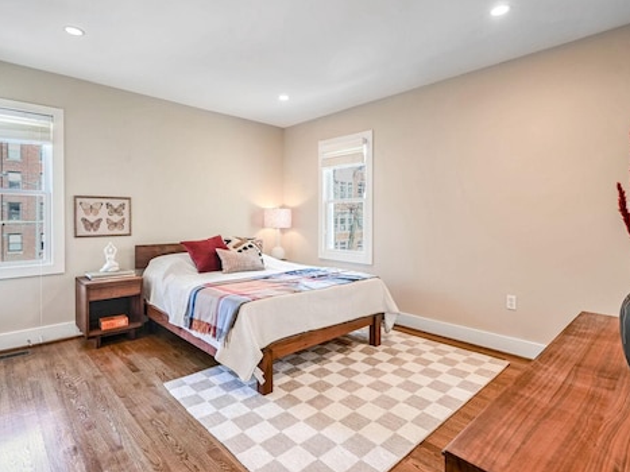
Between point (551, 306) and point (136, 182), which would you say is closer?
point (551, 306)

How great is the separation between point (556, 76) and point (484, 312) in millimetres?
2126

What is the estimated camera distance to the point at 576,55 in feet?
9.06

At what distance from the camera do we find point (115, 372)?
2887mm

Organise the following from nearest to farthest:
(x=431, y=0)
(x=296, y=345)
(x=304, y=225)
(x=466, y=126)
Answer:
(x=431, y=0) < (x=296, y=345) < (x=466, y=126) < (x=304, y=225)

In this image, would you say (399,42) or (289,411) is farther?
(399,42)

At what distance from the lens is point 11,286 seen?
332cm

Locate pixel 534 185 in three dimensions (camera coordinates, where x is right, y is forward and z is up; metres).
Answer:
(1.88, 3.04, 0.44)

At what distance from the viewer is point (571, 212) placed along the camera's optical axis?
2857 millimetres

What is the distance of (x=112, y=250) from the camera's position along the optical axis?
3724mm

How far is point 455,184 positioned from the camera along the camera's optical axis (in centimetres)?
354

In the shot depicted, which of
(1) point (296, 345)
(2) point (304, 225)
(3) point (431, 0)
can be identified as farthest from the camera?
(2) point (304, 225)

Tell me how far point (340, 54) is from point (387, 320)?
247 cm

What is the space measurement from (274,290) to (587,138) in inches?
108

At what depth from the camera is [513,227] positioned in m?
3.18

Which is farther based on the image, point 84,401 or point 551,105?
point 551,105

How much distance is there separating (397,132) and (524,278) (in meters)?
1.99

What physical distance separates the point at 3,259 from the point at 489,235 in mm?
4502

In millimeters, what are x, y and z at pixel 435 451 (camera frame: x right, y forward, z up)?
(643, 1960, -1147)

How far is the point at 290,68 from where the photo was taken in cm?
328

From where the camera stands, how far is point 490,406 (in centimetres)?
84

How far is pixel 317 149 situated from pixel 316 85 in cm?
129

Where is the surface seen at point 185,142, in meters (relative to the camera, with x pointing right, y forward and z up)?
(-1.60, 4.37, 1.16)
